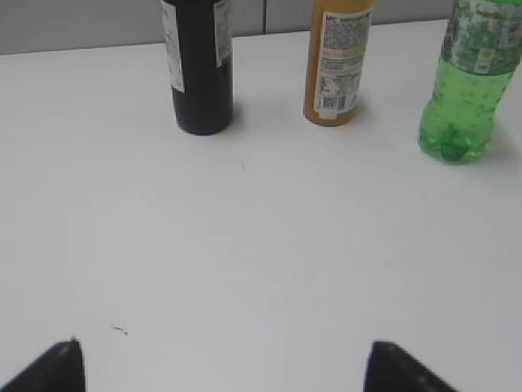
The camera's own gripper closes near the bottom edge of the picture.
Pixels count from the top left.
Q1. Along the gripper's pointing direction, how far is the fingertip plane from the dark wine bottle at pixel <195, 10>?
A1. 0.385 m.

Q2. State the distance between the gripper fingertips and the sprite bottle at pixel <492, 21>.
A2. 0.375 m.

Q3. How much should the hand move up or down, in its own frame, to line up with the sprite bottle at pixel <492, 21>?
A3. Up 0.079 m.

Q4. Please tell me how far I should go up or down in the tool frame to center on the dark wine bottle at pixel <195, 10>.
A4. Up 0.089 m.

